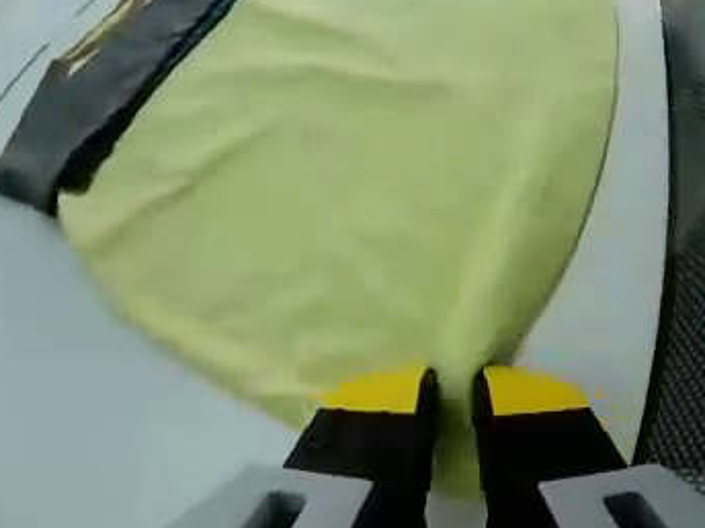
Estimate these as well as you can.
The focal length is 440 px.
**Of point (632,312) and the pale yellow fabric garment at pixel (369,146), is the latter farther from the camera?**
yes

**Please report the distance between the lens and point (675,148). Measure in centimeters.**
approx. 15.0 centimeters

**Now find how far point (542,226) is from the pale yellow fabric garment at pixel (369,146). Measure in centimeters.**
approx. 7.7 centimeters

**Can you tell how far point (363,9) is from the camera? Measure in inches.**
approx. 8.8 inches

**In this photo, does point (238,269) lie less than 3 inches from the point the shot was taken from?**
no

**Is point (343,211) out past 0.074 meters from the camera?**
yes

